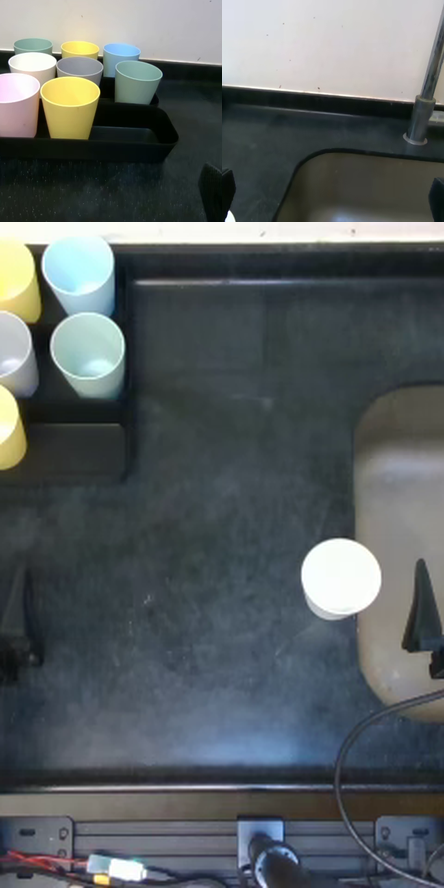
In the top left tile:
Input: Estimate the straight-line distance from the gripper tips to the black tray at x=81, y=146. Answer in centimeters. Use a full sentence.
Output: The black tray at x=81, y=146 is located 16.9 cm from the end effector's fingertips.
